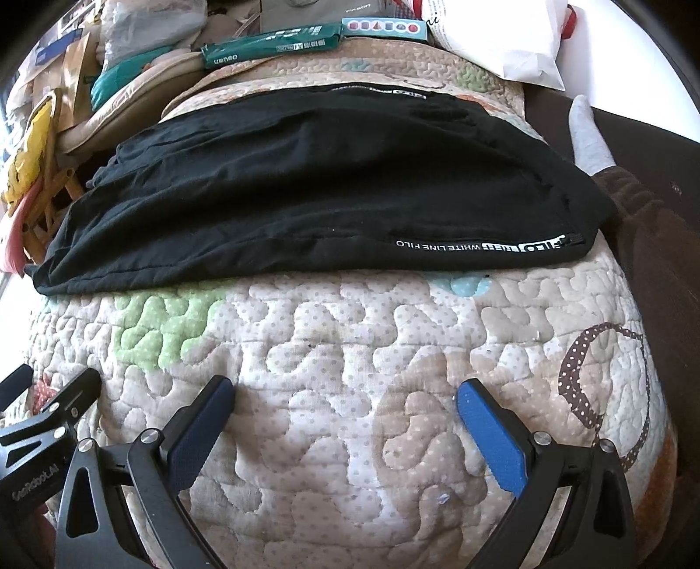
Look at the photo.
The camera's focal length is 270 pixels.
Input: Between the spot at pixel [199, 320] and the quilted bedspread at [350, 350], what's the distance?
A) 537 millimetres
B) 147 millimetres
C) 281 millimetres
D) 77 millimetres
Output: D) 77 millimetres
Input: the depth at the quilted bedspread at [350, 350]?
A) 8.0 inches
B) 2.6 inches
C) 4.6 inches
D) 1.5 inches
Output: C) 4.6 inches
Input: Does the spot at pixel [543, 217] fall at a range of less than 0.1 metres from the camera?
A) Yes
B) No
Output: B) No
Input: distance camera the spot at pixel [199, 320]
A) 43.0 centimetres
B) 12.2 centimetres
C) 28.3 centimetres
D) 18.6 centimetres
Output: B) 12.2 centimetres
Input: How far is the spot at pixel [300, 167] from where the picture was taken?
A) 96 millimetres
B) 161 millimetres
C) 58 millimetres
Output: B) 161 millimetres
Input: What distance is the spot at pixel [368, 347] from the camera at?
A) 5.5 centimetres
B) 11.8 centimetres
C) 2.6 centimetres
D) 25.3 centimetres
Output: B) 11.8 centimetres
